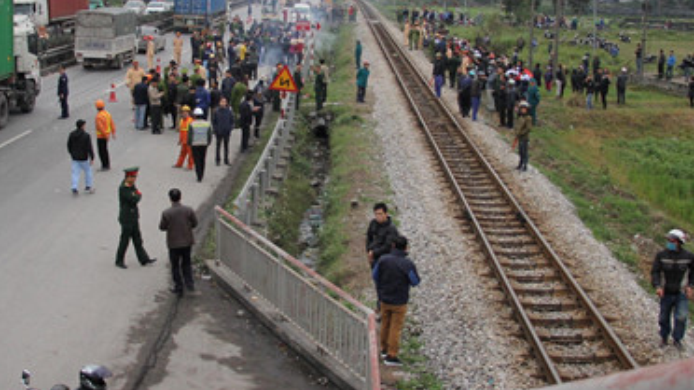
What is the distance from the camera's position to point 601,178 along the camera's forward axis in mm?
25149

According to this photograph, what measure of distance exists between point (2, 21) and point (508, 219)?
46.5 ft

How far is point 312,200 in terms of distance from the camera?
23933mm

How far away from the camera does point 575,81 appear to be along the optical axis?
40.4 m

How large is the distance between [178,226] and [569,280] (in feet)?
18.7

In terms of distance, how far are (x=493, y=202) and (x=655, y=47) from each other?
2130 inches

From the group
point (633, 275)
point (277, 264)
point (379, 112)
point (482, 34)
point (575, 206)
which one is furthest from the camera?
point (482, 34)

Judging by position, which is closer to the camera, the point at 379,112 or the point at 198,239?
the point at 198,239

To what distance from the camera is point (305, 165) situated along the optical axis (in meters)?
26.7

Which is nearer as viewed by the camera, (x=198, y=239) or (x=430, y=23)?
(x=198, y=239)

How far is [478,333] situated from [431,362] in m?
1.19

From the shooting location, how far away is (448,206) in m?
20.3

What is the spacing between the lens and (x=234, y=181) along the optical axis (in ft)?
71.1

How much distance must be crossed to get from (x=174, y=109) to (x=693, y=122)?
1997 cm

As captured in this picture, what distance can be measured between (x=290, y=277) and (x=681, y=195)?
16.5 meters

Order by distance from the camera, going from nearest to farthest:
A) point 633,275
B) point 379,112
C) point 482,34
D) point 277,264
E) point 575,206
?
1. point 277,264
2. point 633,275
3. point 575,206
4. point 379,112
5. point 482,34

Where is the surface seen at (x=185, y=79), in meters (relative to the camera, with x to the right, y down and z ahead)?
(-4.20, -3.01, 26.85)

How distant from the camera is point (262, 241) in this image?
1360 cm

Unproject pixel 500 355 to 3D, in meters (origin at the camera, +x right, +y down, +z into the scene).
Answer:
(1.85, 1.93, 12.40)

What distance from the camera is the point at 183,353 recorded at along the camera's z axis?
12.0m

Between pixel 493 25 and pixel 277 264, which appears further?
pixel 493 25

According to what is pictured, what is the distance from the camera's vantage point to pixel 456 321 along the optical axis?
13.6 meters

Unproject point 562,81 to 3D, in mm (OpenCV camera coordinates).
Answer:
(8289, -4372, 40000)
